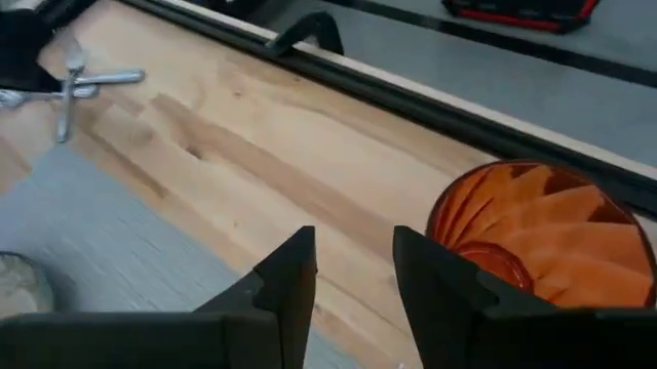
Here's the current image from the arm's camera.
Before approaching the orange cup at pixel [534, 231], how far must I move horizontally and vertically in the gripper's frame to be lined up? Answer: 120 millimeters to the right / 44 millimeters down
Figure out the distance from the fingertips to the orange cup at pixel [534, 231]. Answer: 156 millimeters
